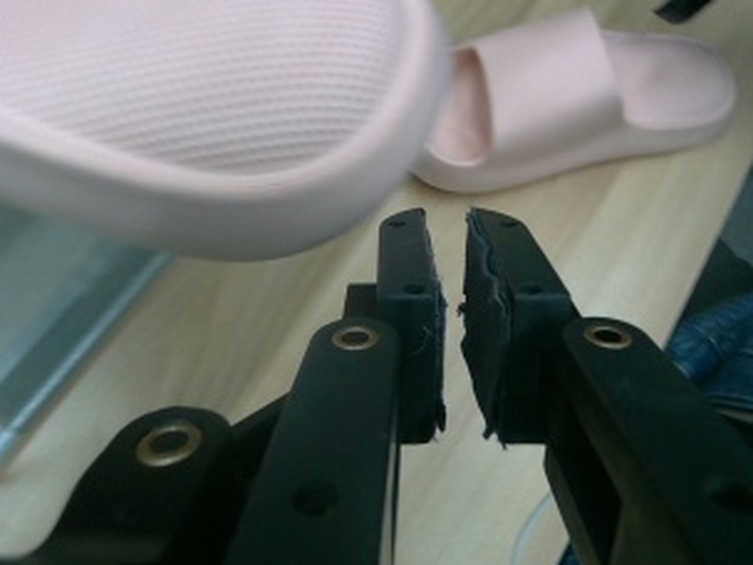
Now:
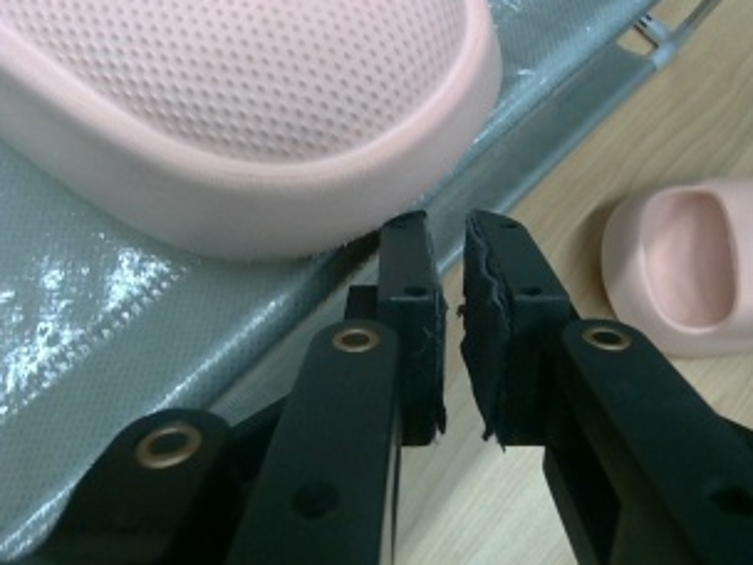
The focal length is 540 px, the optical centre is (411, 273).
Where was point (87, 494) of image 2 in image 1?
on the gripper
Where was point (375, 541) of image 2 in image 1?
on the gripper
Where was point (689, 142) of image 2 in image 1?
[475, 18]
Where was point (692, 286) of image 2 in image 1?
[472, 132]
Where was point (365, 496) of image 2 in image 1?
on the gripper
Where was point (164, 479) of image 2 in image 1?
on the gripper
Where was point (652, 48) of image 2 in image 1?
out of view
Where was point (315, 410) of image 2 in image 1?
on the gripper
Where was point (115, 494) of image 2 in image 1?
on the gripper
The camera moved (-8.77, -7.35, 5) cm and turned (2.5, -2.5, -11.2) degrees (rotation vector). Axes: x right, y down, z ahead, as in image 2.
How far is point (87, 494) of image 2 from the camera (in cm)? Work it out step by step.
Match in image 1: it moves with the camera, so can't triangulate
Depth by eye ≈ 5.4 cm
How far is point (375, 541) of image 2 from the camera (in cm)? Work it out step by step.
Match in image 1: it moves with the camera, so can't triangulate
Depth by eye ≈ 4.8 cm
